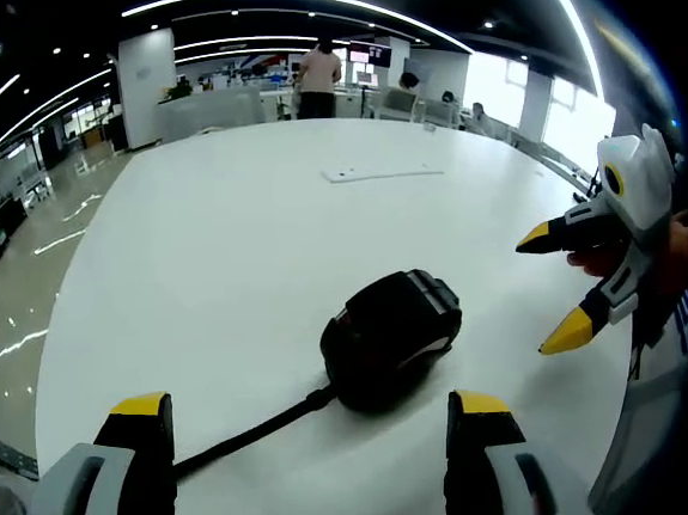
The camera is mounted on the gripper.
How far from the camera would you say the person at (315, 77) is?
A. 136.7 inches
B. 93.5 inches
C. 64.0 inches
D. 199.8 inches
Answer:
B
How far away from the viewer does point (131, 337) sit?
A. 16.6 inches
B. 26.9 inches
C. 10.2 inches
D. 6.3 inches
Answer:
D
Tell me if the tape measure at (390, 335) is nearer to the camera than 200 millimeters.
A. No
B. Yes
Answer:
B
